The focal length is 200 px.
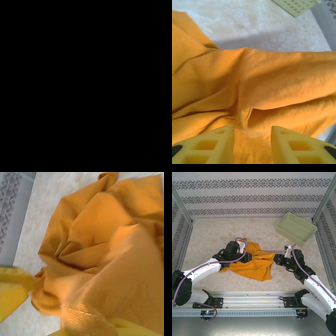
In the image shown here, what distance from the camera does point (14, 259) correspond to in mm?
827

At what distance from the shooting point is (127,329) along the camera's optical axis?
75 mm

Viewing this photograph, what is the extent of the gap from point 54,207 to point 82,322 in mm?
555

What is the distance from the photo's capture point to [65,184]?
1.897ft

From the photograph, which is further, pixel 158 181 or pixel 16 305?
pixel 158 181

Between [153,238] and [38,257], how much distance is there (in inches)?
16.14

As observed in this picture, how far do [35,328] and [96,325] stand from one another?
1.519 feet

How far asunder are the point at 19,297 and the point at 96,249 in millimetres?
149

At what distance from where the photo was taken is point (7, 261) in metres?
0.812

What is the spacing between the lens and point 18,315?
1.945 feet

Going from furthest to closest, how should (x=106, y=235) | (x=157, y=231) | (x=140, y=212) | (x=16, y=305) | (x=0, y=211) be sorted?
(x=0, y=211), (x=106, y=235), (x=140, y=212), (x=157, y=231), (x=16, y=305)

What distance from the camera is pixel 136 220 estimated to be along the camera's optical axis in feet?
0.881

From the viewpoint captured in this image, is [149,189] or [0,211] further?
[0,211]

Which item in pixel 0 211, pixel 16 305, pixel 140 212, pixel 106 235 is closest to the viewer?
pixel 16 305

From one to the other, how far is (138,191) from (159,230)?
0.082m

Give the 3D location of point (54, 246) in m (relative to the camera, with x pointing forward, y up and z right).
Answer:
(0.395, 0.014, -0.053)

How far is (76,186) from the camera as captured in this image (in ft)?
1.707

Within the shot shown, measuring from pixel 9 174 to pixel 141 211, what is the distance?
2.405ft

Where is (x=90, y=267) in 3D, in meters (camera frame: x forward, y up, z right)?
(0.325, -0.023, 0.015)

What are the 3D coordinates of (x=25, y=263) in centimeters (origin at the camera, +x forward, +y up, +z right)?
(65.7, -3.1, -18.1)

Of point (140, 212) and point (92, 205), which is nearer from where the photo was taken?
point (140, 212)

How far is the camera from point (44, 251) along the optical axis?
0.406 meters

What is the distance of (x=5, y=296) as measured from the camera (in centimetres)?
19.7
